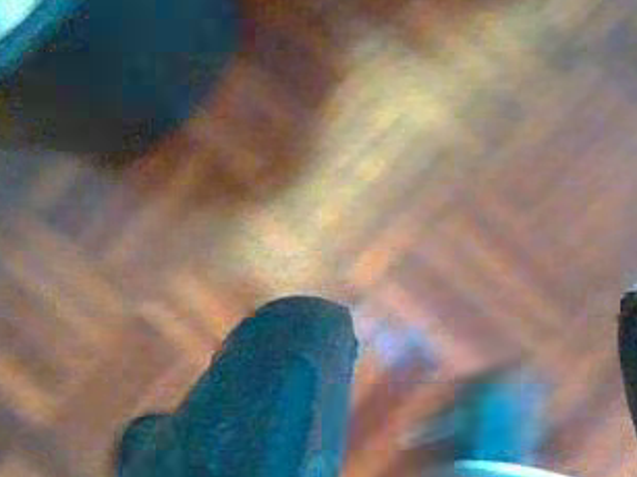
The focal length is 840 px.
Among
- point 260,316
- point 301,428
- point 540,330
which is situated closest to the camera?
point 301,428

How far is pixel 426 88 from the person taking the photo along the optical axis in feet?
2.17

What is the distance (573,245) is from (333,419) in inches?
23.26

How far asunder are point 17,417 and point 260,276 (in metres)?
0.23

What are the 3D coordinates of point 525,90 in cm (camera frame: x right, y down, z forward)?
(16.3, -11.8, 64.7)

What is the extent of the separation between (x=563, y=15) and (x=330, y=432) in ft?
2.06

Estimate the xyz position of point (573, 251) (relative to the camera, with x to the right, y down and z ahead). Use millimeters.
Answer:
(200, 10, 637)

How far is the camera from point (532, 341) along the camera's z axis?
25.24 inches

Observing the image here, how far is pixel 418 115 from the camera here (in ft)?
2.17

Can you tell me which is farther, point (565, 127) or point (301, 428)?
point (565, 127)

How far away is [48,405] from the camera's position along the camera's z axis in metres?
0.71

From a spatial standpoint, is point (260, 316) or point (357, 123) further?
point (357, 123)

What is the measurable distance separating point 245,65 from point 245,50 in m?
0.01

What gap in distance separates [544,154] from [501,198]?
4.9 cm

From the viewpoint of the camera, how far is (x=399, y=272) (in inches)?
26.01

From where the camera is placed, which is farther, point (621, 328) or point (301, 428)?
point (621, 328)

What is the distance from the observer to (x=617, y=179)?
0.63 metres

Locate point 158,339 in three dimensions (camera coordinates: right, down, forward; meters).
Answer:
(-0.126, 0.081, 0.693)

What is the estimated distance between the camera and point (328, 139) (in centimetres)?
67.3

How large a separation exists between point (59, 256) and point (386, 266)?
0.26 metres

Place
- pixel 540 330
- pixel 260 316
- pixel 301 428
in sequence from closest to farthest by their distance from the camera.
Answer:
pixel 301 428
pixel 260 316
pixel 540 330

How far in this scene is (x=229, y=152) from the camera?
2.252 feet

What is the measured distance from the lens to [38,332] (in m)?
0.71
